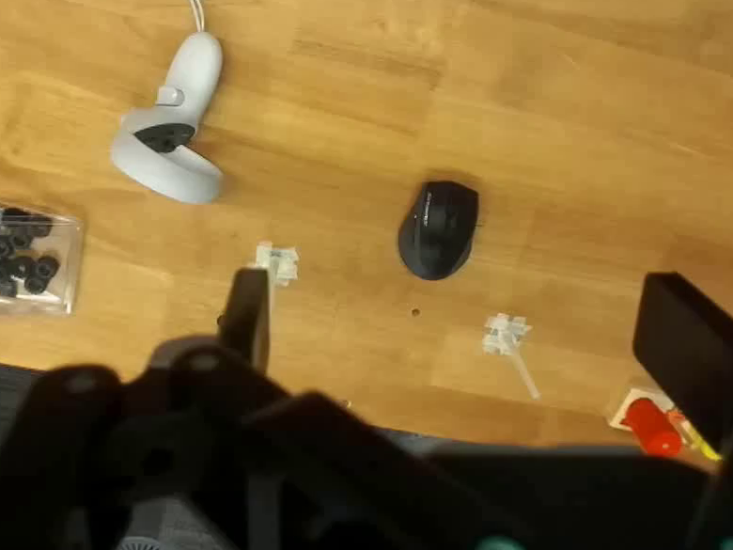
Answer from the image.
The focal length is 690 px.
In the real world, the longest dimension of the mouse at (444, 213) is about 10 centimeters.
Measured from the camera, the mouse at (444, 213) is 63 centimeters away.
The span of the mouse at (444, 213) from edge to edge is 6 centimeters.
